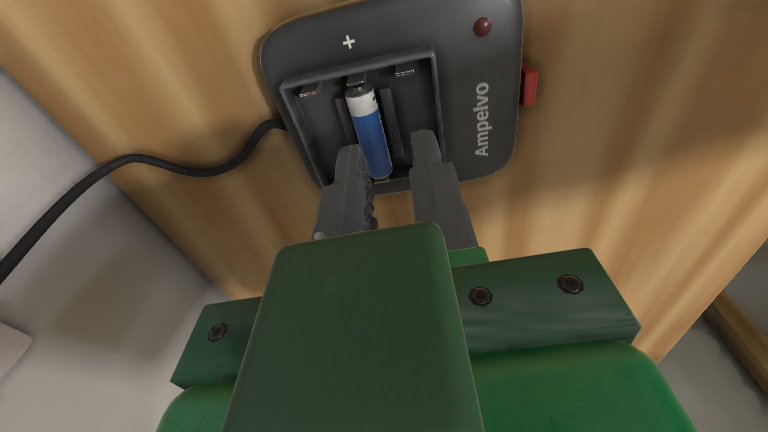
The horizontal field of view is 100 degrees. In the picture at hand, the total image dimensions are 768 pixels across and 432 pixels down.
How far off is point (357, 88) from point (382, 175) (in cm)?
4.8

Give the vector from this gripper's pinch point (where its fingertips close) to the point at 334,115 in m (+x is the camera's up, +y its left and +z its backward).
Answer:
(0.028, 0.030, -0.018)

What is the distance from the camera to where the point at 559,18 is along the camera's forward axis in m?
0.161

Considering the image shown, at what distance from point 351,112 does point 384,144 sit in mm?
24

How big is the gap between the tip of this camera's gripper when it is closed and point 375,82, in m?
0.042

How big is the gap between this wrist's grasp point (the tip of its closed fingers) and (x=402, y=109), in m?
0.034

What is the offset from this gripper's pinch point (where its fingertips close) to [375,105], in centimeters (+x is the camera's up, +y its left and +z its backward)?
(2.8, 0.7, 0.0)

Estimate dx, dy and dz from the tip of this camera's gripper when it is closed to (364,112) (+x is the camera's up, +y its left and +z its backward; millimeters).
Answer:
(24, 13, 2)

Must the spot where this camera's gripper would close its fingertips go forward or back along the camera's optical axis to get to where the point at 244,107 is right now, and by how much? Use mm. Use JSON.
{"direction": "forward", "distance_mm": 41}

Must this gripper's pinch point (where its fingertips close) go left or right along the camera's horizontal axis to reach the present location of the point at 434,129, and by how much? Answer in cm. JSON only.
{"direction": "right", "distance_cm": 2.5}

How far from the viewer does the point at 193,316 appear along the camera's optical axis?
29.8cm

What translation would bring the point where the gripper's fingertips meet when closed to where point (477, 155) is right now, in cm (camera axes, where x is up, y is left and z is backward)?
(1.0, -5.2, -3.5)

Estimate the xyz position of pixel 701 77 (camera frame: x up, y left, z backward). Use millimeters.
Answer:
(77, -177, -180)

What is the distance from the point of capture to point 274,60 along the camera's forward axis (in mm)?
157

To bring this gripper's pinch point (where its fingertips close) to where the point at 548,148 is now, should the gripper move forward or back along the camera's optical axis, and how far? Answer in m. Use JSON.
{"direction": "forward", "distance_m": 0.056}

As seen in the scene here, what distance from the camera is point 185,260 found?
11.72 inches

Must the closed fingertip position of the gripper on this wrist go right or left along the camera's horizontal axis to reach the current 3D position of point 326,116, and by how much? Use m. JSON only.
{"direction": "left", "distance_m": 0.034}

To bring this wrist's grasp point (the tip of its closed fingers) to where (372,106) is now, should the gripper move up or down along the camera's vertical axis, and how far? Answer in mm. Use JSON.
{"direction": "up", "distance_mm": 27}

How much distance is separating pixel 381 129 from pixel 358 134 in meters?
0.012

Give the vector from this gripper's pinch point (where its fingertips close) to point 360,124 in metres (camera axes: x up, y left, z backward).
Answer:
(0.019, 0.015, -0.003)
